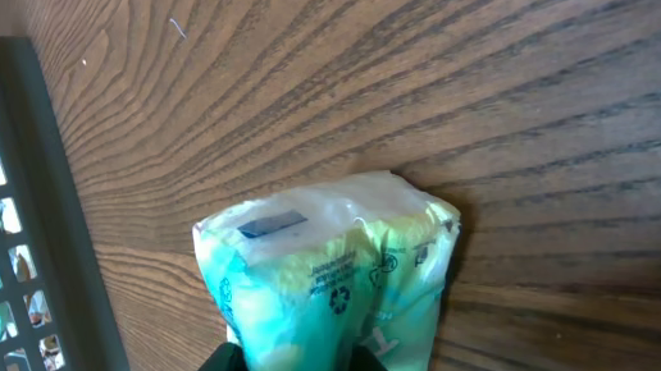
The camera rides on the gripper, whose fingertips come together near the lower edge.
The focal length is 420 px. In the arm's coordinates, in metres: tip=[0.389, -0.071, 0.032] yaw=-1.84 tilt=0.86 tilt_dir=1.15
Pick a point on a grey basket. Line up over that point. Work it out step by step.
Grey basket: at (4, 363)
Where the gripper would land: (288, 366)
Error right in the image ≈ -0.259 m
Error up in the image ≈ -0.135 m
Image right, in the arm's axes = (cos(yaw), sin(yaw)) = (cos(-1.84), sin(-1.84)) = (-0.266, -0.964)
Image up, in the arm's axes = (-sin(yaw), cos(yaw)) = (0.964, -0.266)
Move = error right × image right + error up × image up = -0.259 × (-0.266, -0.964) + (-0.135) × (0.964, -0.266) = (-0.061, 0.286) m
New position = tip + move = (0.389, -0.071) + (-0.061, 0.286) = (0.328, 0.215) m
Distance to move = √((-0.061)² + 0.286²) = 0.292 m
Already lined up (within 0.02 m)? 0.292 ≥ 0.02, so no
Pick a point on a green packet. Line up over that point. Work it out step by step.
Green packet: at (323, 256)
Where the gripper would land: (288, 366)
Error right in the image ≈ 0.011 m
Error up in the image ≈ 0.032 m
Image right, in the arm's axes = (cos(yaw), sin(yaw)) = (cos(-1.84), sin(-1.84)) = (-0.266, -0.964)
Image up, in the arm's axes = (-sin(yaw), cos(yaw)) = (0.964, -0.266)
Move = error right × image right + error up × image up = 0.011 × (-0.266, -0.964) + 0.032 × (0.964, -0.266) = (0.028, -0.019) m
New position = tip + move = (0.389, -0.071) + (0.028, -0.019) = (0.417, -0.090) m
Distance to move = √(0.028² + (-0.019)²) = 0.034 m
Already lined up (within 0.02 m)? 0.034 ≥ 0.02, so no
